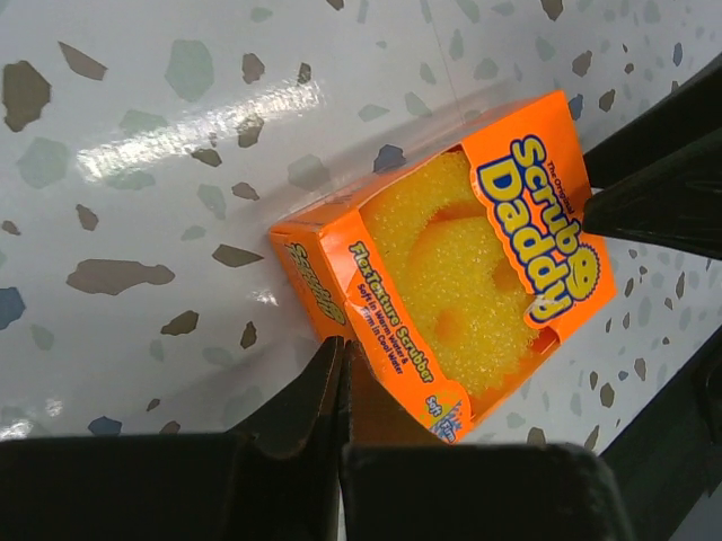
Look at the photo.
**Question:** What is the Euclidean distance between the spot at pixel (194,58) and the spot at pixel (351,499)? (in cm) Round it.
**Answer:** roughly 16 centimetres

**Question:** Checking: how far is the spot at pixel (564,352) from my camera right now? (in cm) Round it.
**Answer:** Looks like 27 centimetres.

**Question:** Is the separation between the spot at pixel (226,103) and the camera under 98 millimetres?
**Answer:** nope

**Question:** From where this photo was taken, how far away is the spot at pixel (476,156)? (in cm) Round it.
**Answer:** Close to 17 centimetres.

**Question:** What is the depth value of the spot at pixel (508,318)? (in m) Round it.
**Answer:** That's 0.18 metres.

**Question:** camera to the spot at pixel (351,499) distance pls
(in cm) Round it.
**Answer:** Around 3 centimetres.

